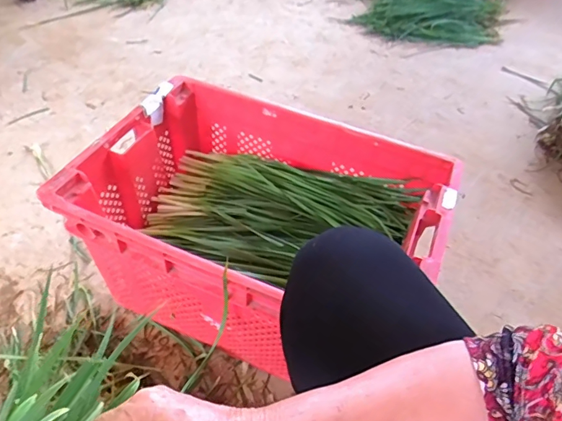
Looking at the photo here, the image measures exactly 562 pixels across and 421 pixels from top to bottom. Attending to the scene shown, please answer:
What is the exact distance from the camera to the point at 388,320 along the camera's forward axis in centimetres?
45.3

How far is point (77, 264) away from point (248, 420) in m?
0.833

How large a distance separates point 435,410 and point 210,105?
2.652 ft

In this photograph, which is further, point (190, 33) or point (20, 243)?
point (190, 33)

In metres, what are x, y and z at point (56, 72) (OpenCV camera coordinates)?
(-0.784, -0.482, 1.561)

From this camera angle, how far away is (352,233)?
447 millimetres

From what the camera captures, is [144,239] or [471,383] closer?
[471,383]

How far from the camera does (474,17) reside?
1964 millimetres

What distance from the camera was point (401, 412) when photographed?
1.000 feet

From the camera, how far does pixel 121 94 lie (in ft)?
4.854

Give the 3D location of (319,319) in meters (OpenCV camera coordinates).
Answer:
(0.041, 0.116, 0.471)

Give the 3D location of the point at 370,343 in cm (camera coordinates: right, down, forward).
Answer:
(9.3, 13.9, 46.3)

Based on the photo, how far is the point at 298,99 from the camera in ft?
5.007

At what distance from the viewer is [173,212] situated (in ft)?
3.022

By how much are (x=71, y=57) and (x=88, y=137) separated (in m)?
0.517

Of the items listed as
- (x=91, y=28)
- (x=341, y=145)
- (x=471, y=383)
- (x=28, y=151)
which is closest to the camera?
(x=471, y=383)

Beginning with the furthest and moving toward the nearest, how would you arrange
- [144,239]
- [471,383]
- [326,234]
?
[144,239], [326,234], [471,383]

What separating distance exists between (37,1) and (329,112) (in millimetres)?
1489

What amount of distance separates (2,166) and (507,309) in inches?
52.29

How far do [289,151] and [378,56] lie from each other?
3.454 feet

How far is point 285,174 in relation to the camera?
0.924 meters

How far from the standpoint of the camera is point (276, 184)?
907 millimetres

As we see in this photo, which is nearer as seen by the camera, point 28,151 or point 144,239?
point 144,239
